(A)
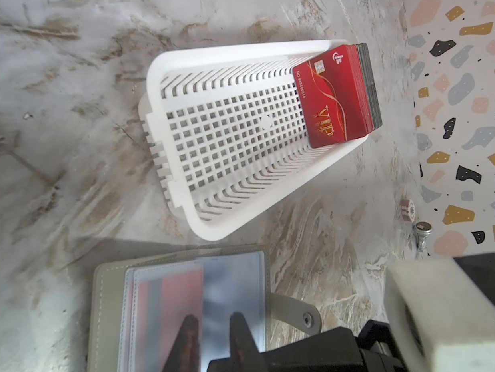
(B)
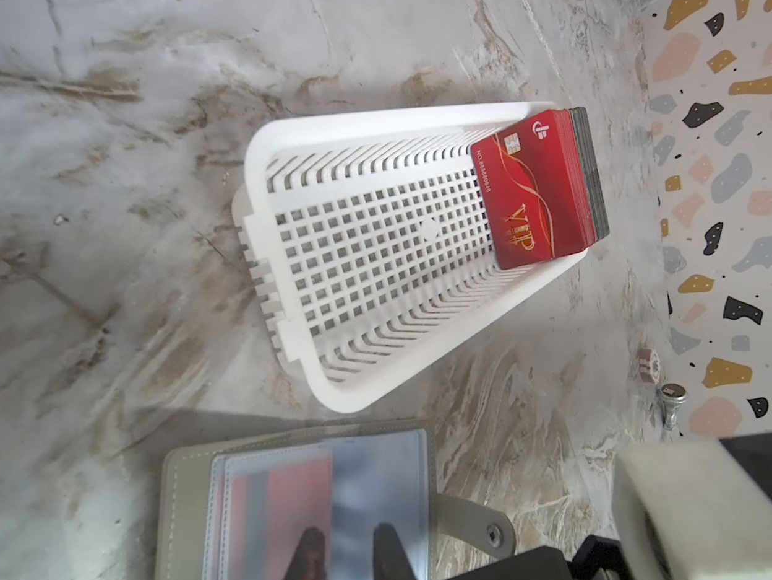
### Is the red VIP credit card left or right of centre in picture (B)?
right

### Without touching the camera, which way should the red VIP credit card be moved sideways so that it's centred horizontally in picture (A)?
left

